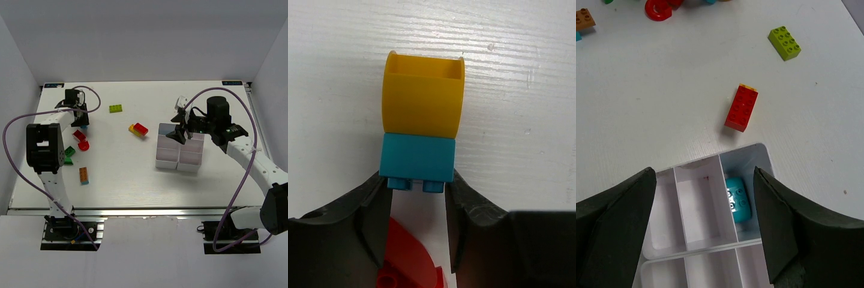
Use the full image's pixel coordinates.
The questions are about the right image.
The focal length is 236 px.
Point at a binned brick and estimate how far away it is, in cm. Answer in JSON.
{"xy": [736, 201], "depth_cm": 31.7}
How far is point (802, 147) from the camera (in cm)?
40.2
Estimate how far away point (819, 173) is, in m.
0.391
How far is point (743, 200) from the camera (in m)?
0.316
